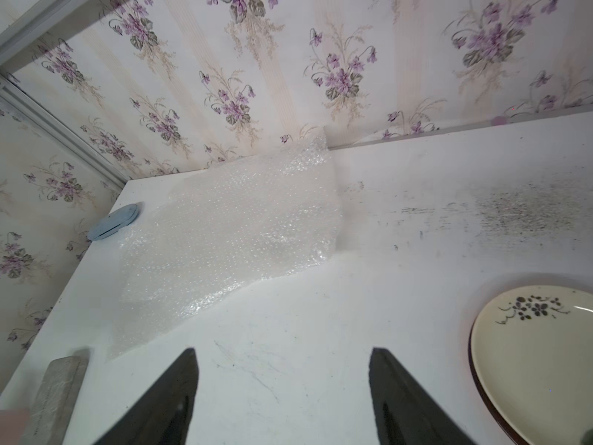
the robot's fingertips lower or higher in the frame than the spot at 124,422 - higher
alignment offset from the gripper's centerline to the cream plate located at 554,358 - right by 27 cm and down by 14 cm
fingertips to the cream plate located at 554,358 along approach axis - 10 cm
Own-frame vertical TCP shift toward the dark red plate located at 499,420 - down
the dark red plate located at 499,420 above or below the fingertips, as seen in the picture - below
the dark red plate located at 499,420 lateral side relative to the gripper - right
